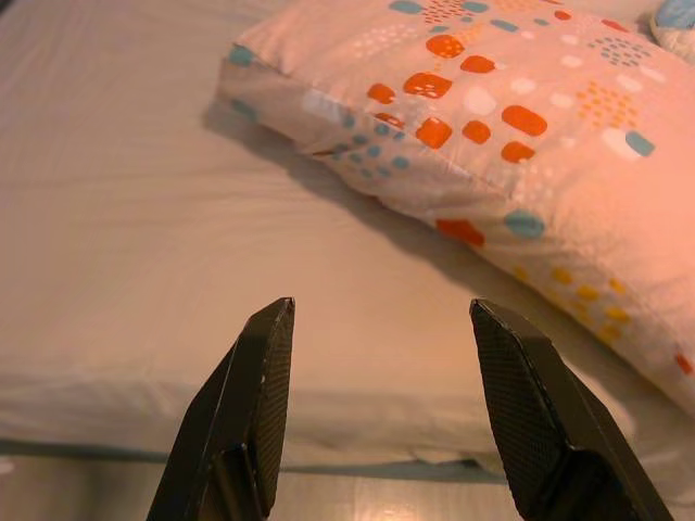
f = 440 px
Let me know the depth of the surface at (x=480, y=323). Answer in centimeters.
10.9

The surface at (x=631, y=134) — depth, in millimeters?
360

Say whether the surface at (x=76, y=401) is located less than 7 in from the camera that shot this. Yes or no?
no

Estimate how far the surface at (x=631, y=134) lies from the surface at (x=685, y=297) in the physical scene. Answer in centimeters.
13.7

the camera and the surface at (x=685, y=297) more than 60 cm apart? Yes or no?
no

